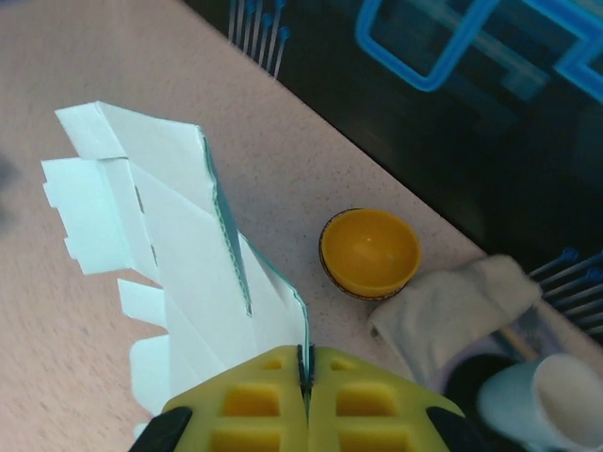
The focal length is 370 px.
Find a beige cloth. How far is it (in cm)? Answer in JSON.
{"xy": [452, 311], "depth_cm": 44.8}
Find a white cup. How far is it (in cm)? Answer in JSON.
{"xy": [557, 395], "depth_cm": 35.6}
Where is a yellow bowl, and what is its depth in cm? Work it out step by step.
Location: (369, 249)
Edges: (333, 216), (404, 287)
Size in the image = √((404 − 333)² + (287 − 216)²) = 100 px
True size ≈ 11.6 cm
Distance from the camera = focal length × true size ÷ size in the image = 370 × 11.6 ÷ 100 = 42.9 cm
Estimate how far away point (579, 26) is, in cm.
32.9
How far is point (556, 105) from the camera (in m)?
0.377
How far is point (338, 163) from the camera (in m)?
0.566
